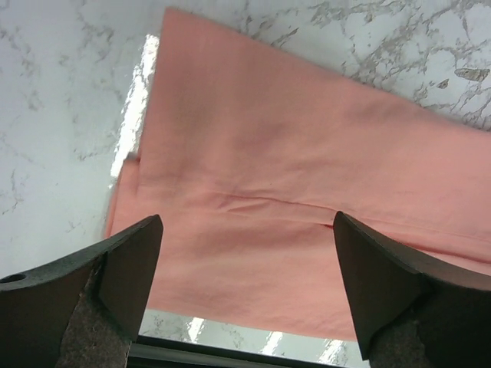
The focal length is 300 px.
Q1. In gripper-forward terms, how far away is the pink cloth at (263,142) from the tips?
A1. roughly 7.4 cm

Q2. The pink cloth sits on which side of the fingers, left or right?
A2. right

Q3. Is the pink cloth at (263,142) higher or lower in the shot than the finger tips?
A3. higher

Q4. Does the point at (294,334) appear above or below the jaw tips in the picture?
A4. below

